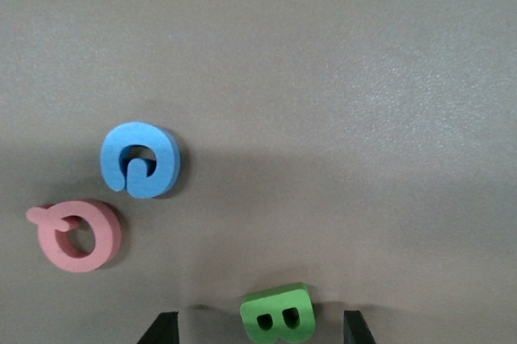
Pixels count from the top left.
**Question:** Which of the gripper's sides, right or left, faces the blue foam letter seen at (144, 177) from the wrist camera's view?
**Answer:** Left

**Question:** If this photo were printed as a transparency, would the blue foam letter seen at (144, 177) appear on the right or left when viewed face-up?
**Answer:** Left

